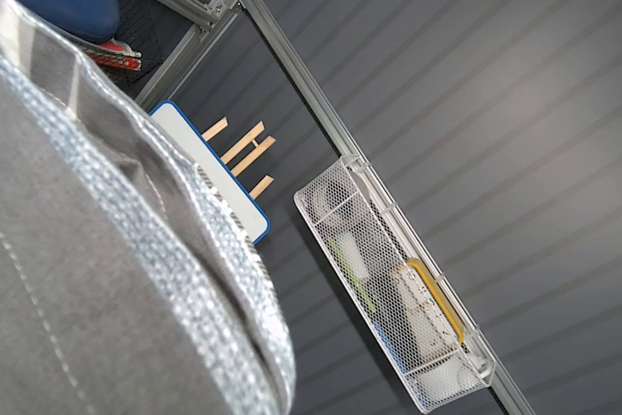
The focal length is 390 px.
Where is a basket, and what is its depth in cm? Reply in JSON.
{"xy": [430, 342], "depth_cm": 61.7}
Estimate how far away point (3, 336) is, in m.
0.08
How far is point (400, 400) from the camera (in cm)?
73.6
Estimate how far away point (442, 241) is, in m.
0.67
